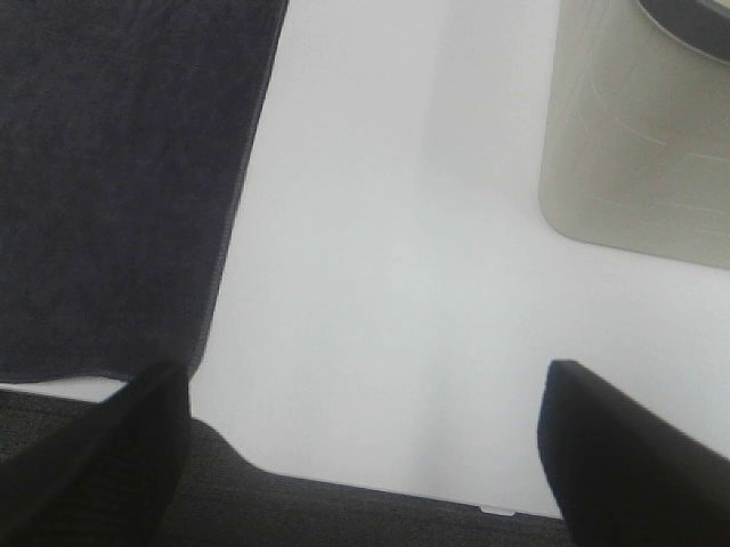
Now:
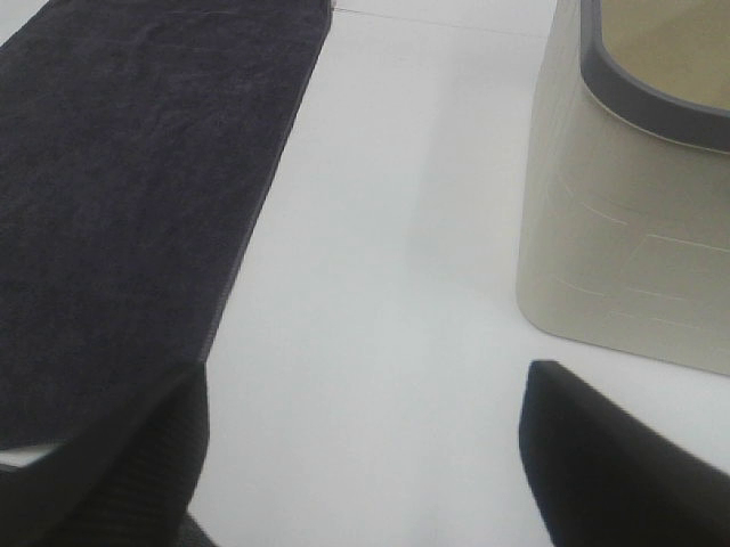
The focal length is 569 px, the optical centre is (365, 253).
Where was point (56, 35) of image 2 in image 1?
out of view
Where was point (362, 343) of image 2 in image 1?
[375, 259]
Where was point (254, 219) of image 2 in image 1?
[255, 123]
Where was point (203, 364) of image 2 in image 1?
[216, 288]
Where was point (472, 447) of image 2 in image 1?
[487, 361]
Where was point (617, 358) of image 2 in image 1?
[641, 263]
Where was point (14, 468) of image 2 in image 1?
[47, 399]
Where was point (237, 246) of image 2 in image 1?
[240, 157]
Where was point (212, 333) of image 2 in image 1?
[222, 255]
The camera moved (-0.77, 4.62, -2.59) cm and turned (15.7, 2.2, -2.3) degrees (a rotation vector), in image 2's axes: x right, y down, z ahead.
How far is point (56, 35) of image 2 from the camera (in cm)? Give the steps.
In image 1: out of view, so can't triangulate
Depth by eye ~ 58.1 cm
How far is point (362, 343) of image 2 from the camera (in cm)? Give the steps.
In image 1: (375, 259)
Lens distortion: small
Corrected for the turn = (375, 259) rotated by (-15.7, -2.2, 2.3) degrees = (349, 419)
Parallax in y = 419 - 343 = 76 px
Pixels from centre = 419 - 253 = 166 px
Depth = (focal length * move down - pixels from centre * move ahead) / parallax = (569 * 4.62 - 166 * (-2.59)) / 76 = (2628.78 - (-429.94)) / 76 = 3058.72 / 76 = 40.2 cm
